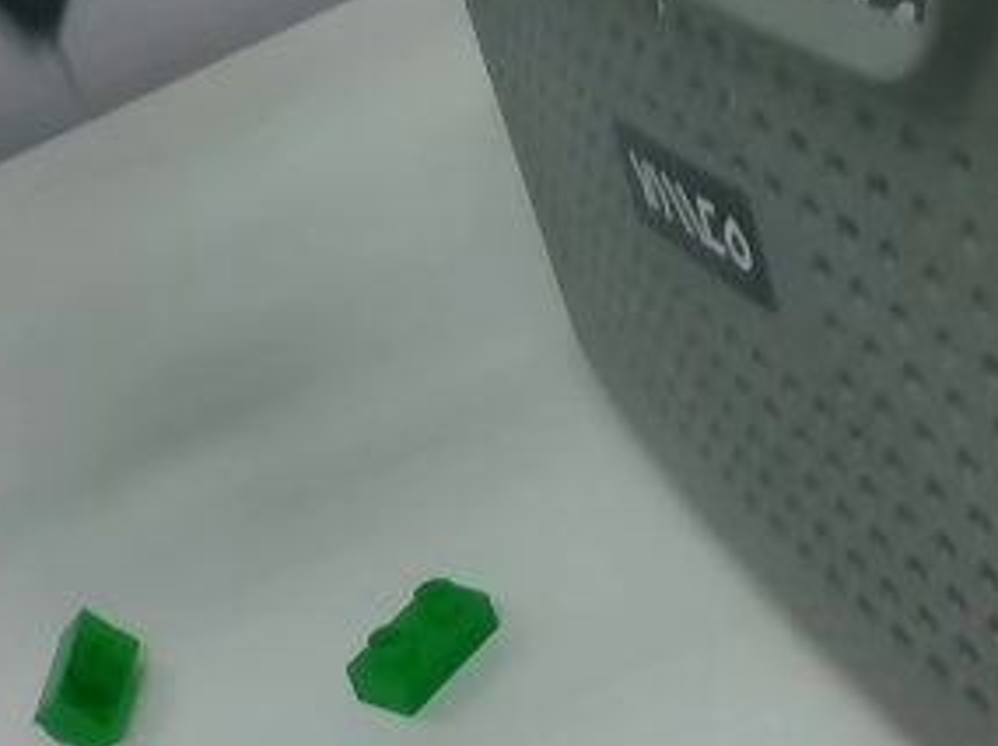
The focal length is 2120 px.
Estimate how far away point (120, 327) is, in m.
0.631
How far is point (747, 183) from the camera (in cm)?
32.1
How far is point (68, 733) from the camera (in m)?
0.462
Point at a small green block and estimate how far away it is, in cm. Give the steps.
Pixel: (449, 621)
Edges: (368, 702), (474, 591)
Apparent size = sqrt((474 - 368)^2 + (702 - 591)^2) = 153 px
Real size: about 3.3 cm
Depth = focal length * real size / apparent size = 2120 * 3.3 / 153 = 45.7 cm
